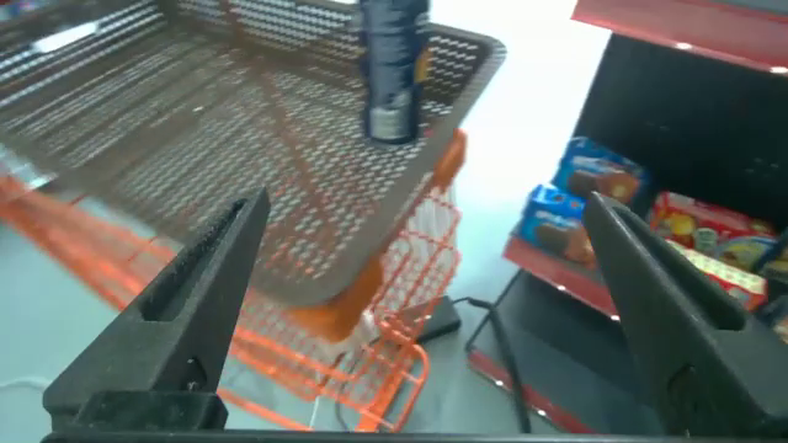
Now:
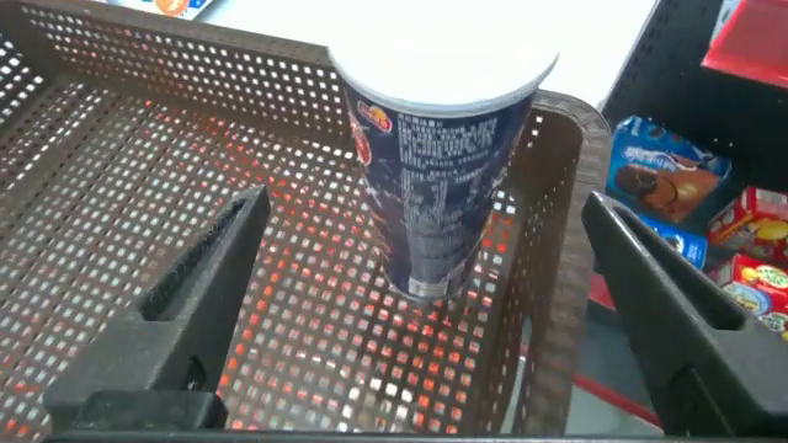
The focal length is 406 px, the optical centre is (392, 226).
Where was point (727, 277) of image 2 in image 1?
hidden
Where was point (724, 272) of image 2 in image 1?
hidden
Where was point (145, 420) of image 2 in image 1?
on the gripper
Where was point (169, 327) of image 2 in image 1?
on the gripper
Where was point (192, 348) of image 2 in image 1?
on the gripper
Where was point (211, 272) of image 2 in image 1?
on the gripper
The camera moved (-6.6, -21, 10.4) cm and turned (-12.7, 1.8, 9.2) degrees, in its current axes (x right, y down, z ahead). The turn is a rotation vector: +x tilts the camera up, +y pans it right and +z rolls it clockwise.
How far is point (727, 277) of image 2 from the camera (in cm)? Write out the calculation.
Same point in image 1: hidden, so can't triangulate
Depth by eye ≈ 46.8 cm
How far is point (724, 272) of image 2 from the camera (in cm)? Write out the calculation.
Same point in image 1: hidden, so can't triangulate
Depth by eye ≈ 47.6 cm
